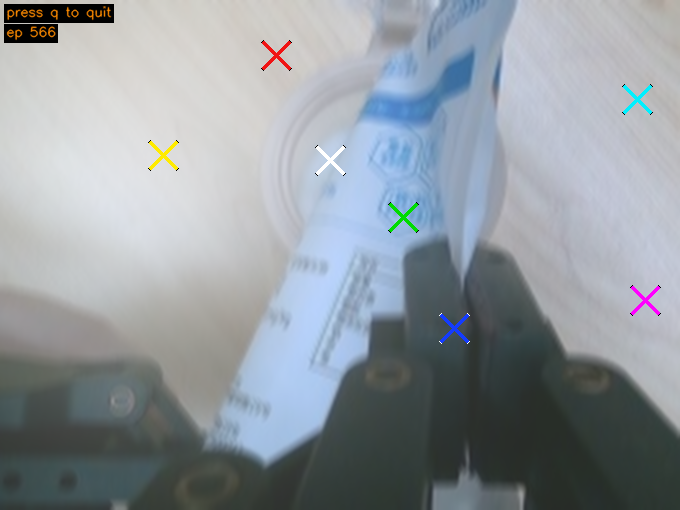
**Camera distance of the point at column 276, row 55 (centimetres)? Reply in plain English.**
The depth is 27.9 cm.

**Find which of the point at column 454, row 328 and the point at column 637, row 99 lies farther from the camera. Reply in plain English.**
I'd go with the point at column 637, row 99.

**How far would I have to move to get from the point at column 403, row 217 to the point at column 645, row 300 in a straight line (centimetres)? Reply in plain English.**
They're about 18.6 cm apart.

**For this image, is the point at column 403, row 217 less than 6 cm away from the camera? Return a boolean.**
False

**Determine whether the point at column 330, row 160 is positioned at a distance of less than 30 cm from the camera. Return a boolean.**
True

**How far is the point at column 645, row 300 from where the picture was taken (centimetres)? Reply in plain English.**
About 25.8 cm.

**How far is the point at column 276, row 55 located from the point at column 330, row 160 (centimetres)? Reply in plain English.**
They're about 11.5 cm apart.

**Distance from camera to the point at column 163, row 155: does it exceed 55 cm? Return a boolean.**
False

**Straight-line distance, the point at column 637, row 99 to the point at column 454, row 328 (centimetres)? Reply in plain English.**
It's about 24.1 cm.

